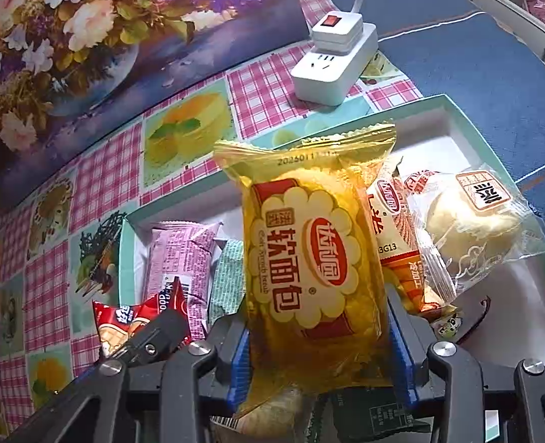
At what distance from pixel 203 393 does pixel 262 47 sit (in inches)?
14.56

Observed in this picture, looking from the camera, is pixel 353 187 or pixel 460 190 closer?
pixel 353 187

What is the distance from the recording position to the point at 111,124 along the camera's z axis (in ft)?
1.223

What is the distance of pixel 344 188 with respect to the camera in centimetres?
10.2

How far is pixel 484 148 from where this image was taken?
17.7 cm

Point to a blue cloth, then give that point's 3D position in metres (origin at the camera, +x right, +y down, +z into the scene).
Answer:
[513, 96], at (0.228, -0.121, 0.212)

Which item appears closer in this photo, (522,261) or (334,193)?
(334,193)

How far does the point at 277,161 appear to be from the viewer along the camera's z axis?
113 millimetres

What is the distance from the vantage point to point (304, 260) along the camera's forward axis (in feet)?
0.307

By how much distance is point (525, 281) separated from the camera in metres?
0.153

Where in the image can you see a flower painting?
[76, 5]

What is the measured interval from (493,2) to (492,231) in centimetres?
44.0

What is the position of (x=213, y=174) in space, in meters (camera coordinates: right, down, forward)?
(-0.047, -0.036, 0.240)

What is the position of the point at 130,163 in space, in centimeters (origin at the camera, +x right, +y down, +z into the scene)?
(-17.0, -6.6, 33.4)

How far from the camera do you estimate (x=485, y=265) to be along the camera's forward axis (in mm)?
124

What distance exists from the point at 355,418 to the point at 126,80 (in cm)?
41.6

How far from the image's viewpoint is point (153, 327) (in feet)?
0.443

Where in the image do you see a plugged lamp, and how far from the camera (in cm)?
(337,66), 25.0 cm

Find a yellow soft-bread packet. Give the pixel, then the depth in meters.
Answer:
[312,252], 0.093 meters

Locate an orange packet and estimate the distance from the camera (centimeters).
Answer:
(392, 237), 13.0 centimeters

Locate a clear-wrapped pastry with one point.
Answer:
(468, 222)

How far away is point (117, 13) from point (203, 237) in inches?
11.56

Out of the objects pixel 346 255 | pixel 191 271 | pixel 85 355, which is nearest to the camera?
pixel 346 255
